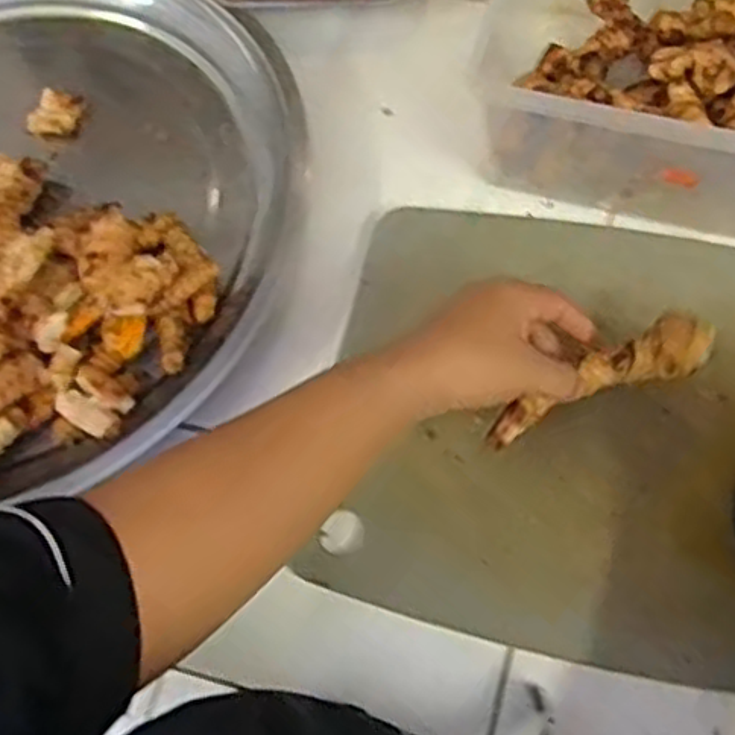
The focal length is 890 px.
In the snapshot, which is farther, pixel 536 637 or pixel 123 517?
pixel 536 637

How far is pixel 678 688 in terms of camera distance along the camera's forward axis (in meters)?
0.509

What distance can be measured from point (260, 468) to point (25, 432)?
0.257m

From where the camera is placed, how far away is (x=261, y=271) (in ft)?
2.049

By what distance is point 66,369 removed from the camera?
625 mm

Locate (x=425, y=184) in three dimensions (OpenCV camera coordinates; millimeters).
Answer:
(44, -137, 657)

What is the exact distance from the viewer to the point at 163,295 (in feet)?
2.057

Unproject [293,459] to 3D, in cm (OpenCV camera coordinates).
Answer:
(-3.5, 4.5, 45.3)

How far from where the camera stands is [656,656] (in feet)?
1.697

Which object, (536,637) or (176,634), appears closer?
(176,634)

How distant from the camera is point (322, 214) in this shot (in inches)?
25.34

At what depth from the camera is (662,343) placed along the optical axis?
50.1 centimetres

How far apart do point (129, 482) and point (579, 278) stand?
33.1cm

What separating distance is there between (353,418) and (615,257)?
0.822 feet

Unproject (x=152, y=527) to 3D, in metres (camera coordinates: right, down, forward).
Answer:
(-0.095, 0.072, 0.420)

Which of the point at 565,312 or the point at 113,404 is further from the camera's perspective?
the point at 113,404

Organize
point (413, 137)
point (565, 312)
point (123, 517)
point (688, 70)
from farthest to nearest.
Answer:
point (413, 137) > point (688, 70) > point (565, 312) > point (123, 517)

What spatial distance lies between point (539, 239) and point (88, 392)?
0.323 metres

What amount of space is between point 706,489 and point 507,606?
0.144 metres

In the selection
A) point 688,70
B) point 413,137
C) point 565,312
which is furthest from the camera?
point 413,137

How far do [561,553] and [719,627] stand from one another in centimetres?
10.1

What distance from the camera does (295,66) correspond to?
0.705m

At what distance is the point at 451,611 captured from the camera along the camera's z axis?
55.3 centimetres
